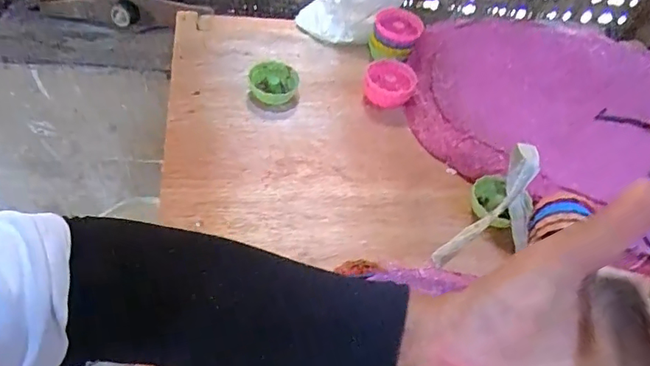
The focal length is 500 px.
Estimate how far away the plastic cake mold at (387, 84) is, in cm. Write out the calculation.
Opposite edges: (363, 82), (417, 82)
Actual size ≈ 6.8 cm
Apparent size = 417 - 363 = 54 px
Distance from the camera = focal length · actual size / apparent size = 500 · 6.8 / 54 = 63.0 cm
